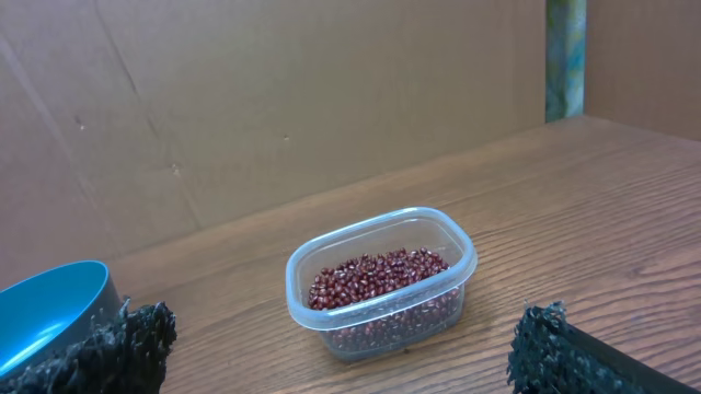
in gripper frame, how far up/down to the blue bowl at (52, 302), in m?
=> 0.189 metres down
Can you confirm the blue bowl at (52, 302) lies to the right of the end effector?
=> Nope
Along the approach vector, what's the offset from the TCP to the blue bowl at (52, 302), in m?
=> ~0.221 metres
